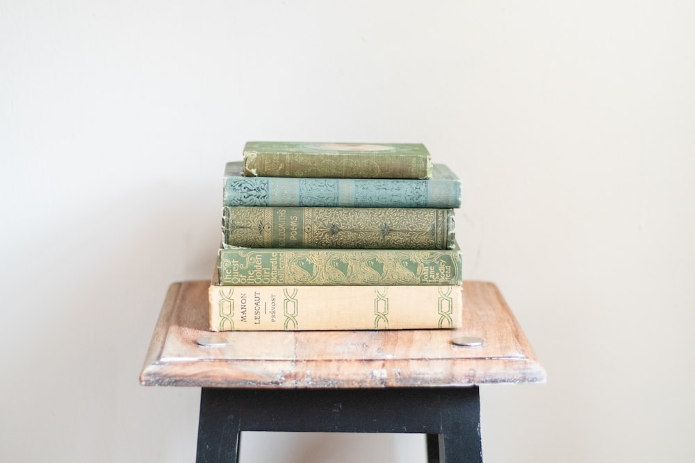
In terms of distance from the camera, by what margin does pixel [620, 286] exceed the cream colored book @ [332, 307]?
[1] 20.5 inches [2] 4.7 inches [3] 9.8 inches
3
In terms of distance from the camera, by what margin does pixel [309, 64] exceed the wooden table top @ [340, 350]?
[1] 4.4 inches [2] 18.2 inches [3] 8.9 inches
3
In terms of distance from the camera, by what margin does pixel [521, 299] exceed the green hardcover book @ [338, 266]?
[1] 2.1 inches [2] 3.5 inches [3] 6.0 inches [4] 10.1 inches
4
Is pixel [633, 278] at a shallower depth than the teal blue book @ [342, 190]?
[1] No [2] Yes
1
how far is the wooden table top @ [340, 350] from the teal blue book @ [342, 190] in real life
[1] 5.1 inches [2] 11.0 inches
1
